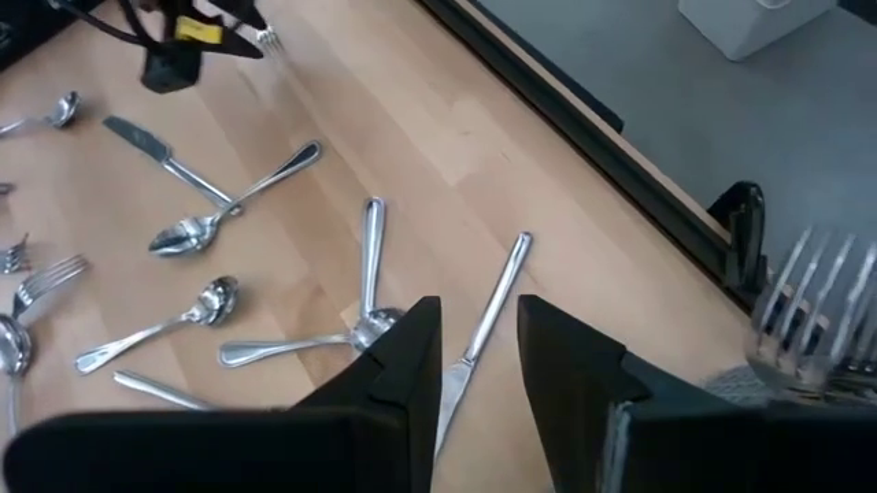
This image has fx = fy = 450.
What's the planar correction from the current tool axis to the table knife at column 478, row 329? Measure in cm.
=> Right 2.1 centimeters; down 12.8 centimeters.
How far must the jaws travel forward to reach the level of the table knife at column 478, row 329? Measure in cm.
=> 20.4 centimeters.
